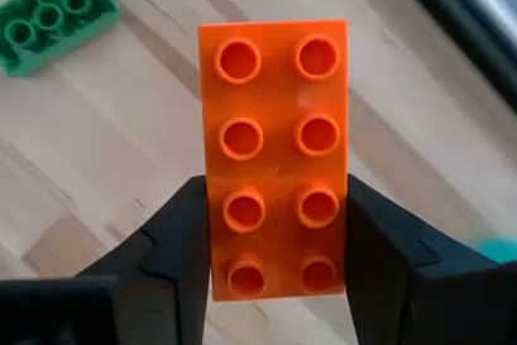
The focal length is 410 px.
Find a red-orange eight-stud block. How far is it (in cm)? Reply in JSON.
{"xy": [274, 134], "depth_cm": 8.6}
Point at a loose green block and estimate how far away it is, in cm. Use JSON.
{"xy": [48, 15], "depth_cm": 20.9}
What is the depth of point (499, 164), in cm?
26.9
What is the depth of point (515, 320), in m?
0.041
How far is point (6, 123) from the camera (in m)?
0.223
